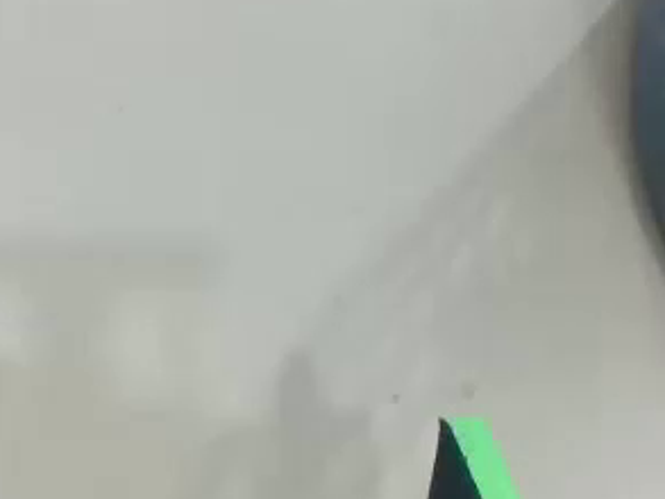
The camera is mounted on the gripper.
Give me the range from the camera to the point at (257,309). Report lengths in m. Around 0.240 m.
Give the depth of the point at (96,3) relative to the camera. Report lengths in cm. Roughly 23.1 cm from the viewpoint.
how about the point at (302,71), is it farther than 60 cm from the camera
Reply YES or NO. NO.
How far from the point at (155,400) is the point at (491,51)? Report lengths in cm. 16.0 cm
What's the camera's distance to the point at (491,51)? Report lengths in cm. Roughly 27.4 cm from the viewpoint.
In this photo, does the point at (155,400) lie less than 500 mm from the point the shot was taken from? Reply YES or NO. YES.
